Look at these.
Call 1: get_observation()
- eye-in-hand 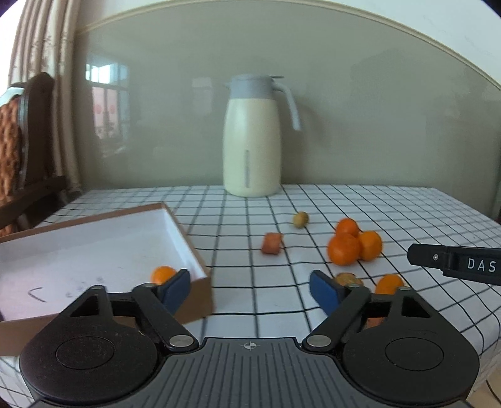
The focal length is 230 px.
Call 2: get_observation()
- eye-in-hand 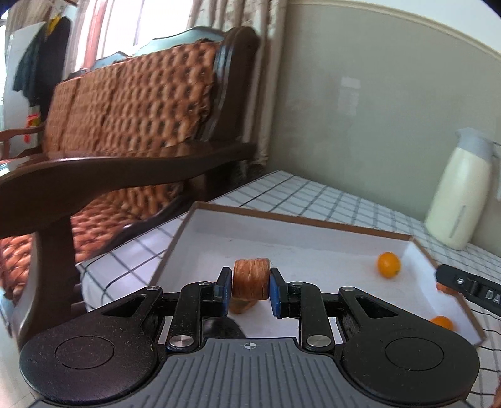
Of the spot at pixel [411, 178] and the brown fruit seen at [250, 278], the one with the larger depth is the spot at pixel [411, 178].
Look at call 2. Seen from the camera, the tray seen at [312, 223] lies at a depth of 298 mm.
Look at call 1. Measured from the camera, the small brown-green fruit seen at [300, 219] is 363 mm away.
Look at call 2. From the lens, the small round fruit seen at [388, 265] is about 262 mm away.
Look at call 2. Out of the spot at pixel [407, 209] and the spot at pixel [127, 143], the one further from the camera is the spot at pixel [127, 143].
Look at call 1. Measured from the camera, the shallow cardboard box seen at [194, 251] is 228 mm away.
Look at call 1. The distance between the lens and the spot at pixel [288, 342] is 61 mm.
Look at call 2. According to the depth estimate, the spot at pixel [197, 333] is 65 mm from the camera.
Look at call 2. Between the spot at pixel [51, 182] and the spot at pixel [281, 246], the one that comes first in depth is the spot at pixel [51, 182].
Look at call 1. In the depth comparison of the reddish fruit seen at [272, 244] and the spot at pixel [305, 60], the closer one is the reddish fruit seen at [272, 244].
